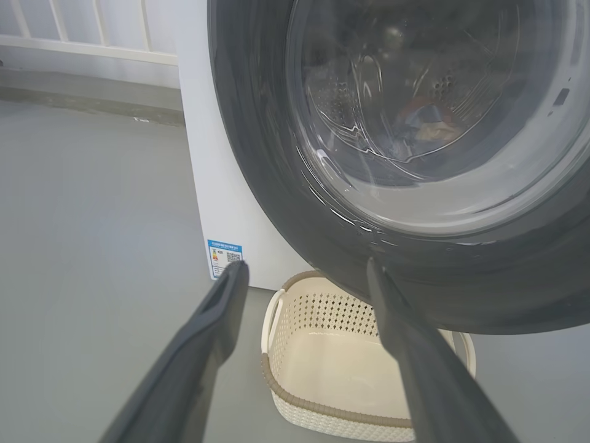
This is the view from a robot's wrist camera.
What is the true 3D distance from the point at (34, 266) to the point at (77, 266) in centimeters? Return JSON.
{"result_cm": 8.7}

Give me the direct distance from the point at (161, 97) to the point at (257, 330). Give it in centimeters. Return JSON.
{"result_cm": 93.9}

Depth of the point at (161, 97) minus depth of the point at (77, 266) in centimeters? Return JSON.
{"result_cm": 44.5}

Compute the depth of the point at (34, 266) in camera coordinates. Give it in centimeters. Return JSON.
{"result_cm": 64.7}

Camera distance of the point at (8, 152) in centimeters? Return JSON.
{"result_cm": 92.9}

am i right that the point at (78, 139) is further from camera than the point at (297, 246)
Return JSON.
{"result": true}

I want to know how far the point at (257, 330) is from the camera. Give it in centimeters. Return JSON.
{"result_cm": 57.1}

